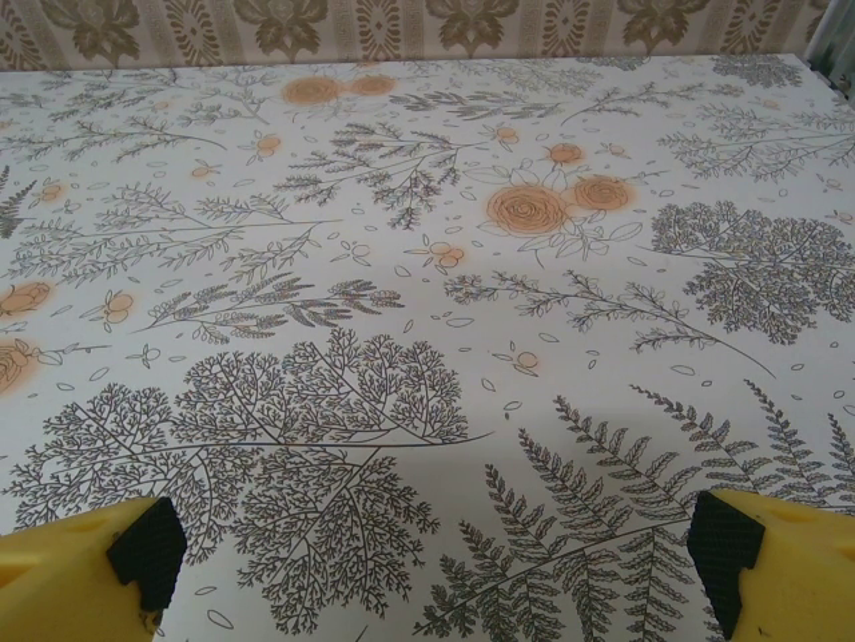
The approach-axis offset between the TCP and the sheet seen at (434, 331) is 12.2 cm.
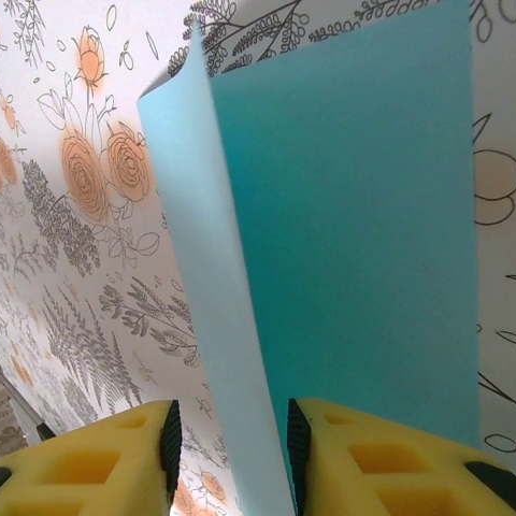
The approach-axis offset between the TCP and the paper seen at (345, 133) is 2.1 cm.
